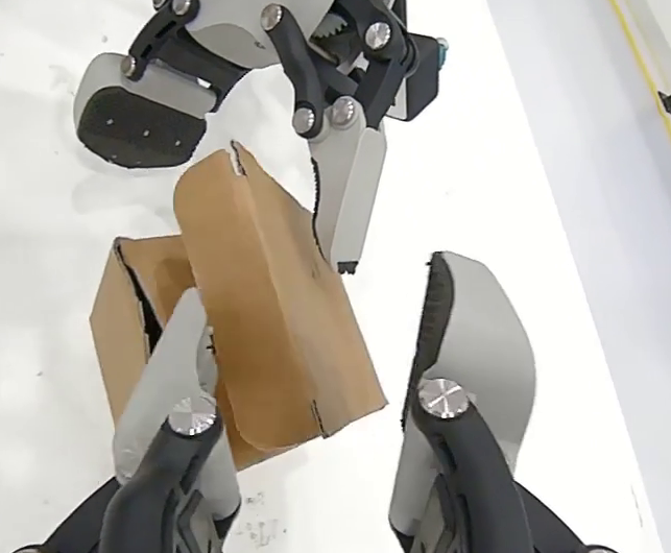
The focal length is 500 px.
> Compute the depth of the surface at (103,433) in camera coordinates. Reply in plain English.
213 mm from the camera.
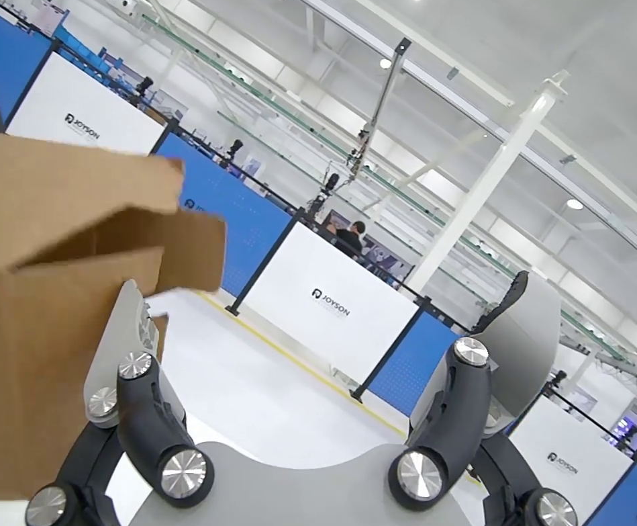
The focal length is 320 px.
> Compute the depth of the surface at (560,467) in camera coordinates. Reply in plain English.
2796 mm from the camera.
